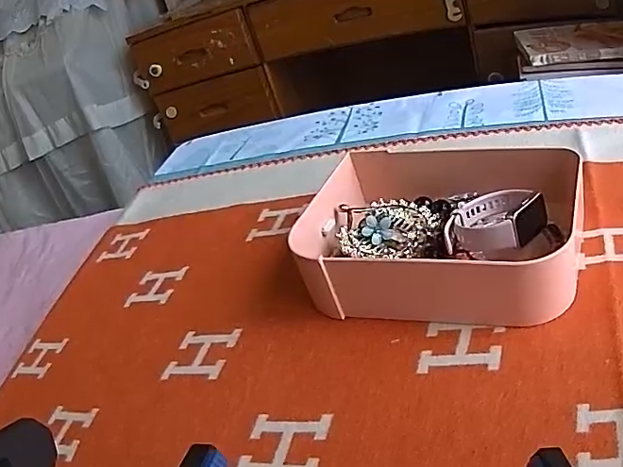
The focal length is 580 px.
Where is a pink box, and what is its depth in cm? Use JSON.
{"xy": [457, 292], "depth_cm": 32.3}
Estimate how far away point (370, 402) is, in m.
0.315
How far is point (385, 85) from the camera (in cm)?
150.8
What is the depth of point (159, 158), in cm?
155.9
